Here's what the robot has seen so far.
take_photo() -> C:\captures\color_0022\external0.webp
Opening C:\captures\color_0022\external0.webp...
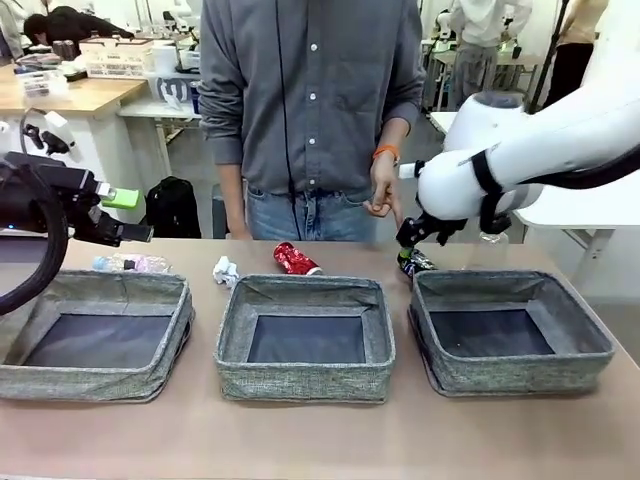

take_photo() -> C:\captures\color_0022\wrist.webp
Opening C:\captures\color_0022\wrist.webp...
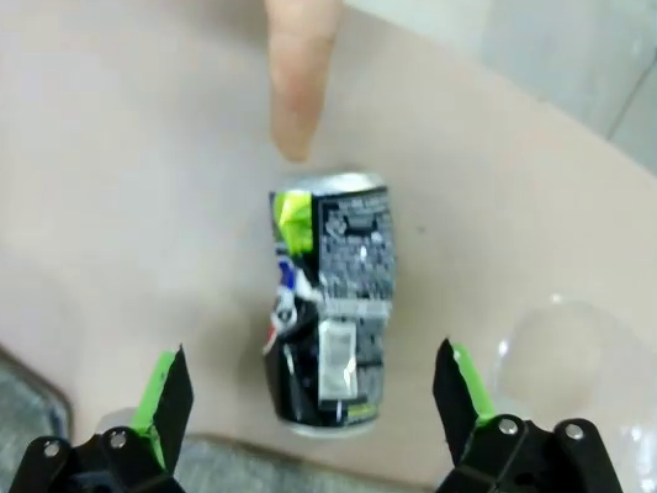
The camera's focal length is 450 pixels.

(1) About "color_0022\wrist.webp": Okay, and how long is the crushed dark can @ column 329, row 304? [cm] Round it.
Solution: I'd put the crushed dark can @ column 329, row 304 at 11cm.
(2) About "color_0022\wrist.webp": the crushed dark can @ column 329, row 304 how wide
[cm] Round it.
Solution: Probably around 5cm.
